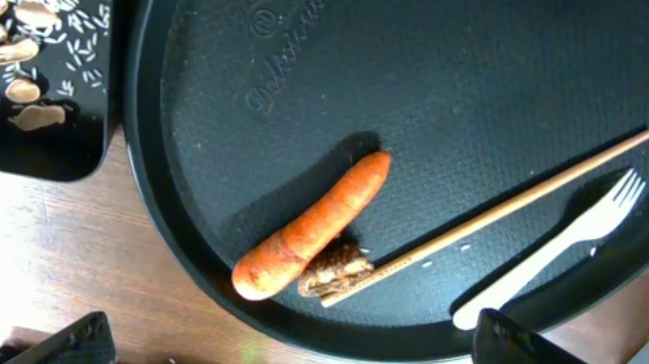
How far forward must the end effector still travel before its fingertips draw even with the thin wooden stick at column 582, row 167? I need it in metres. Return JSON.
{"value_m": 0.179}
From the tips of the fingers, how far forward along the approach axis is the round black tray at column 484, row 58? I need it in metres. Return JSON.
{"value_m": 0.180}
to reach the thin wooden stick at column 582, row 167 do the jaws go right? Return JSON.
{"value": true}
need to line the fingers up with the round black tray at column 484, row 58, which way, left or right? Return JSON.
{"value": "right"}
